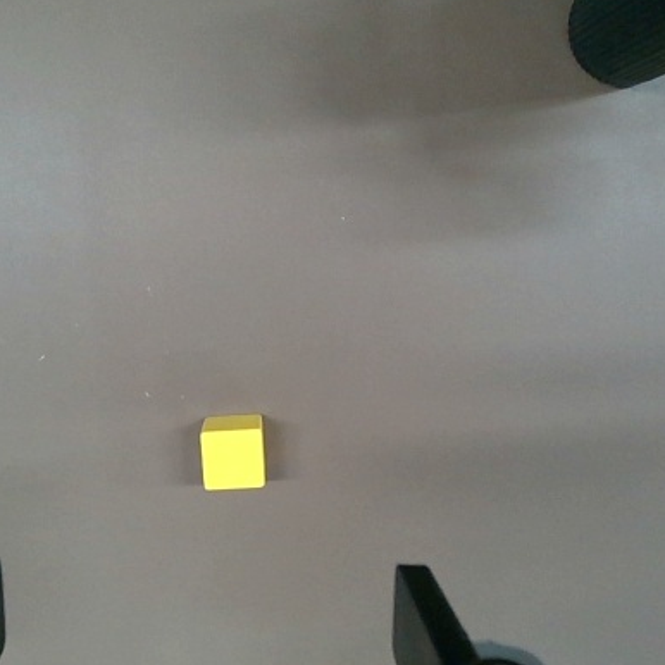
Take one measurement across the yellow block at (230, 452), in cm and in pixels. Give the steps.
Physical size ≈ 4.8 cm
Edges: (202, 454), (262, 451)
Size in pixels = sqrt((262 - 202)^2 + (454 - 451)^2) = 60 px
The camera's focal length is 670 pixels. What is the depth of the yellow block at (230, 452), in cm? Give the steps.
Depth = focal length * physical size / size in pixels = 670 * 4.8 / 60 = 53.6 cm
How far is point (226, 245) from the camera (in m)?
0.556
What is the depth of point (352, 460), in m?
0.582
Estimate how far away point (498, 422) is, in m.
0.573
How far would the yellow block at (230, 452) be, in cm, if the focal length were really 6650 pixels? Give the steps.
Depth = focal length * physical size / size in pixels = 6650 * 4.8 / 60 = 532.0 cm
